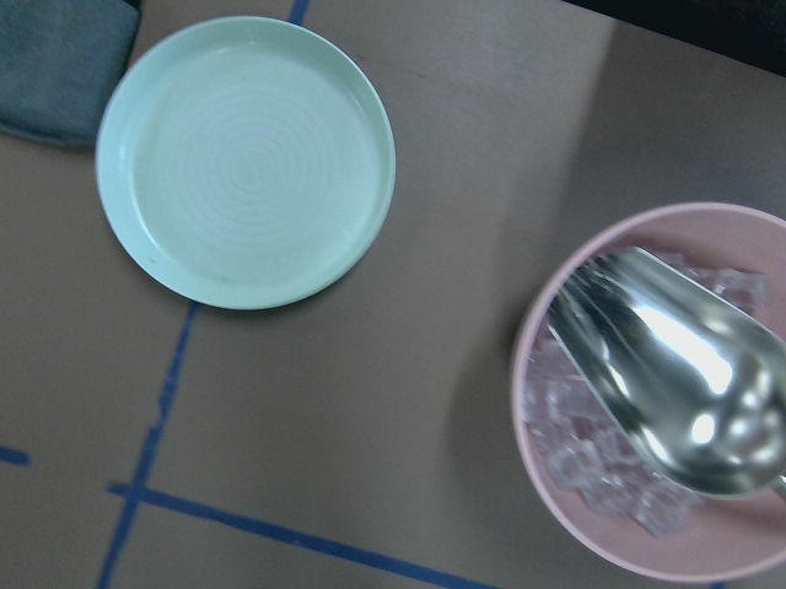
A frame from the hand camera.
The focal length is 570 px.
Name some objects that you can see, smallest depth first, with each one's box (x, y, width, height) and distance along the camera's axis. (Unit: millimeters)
- metal scoop: [549, 248, 237, 251]; 303 mm
- pink bowl: [512, 202, 274, 381]; 320 mm
- clear plastic ice cube: [632, 479, 70, 58]; 335 mm
- clear plastic ice cube: [523, 378, 27, 45]; 339 mm
- clear plastic ice cube: [547, 441, 56, 47]; 340 mm
- clear plastic ice cube: [581, 474, 60, 43]; 340 mm
- clear plastic ice cube: [714, 269, 54, 45]; 341 mm
- clear plastic ice cube: [548, 375, 60, 46]; 341 mm
- clear plastic ice cube: [532, 335, 45, 42]; 341 mm
- clear plastic ice cube: [528, 421, 49, 35]; 342 mm
- clear plastic ice cube: [592, 425, 49, 40]; 342 mm
- clear plastic ice cube: [607, 459, 57, 32]; 342 mm
- clear plastic ice cube: [652, 252, 33, 17]; 346 mm
- clear plastic ice cube: [677, 265, 43, 26]; 352 mm
- dark gray cloth: [0, 0, 140, 145]; 356 mm
- light green plate: [97, 17, 298, 292]; 377 mm

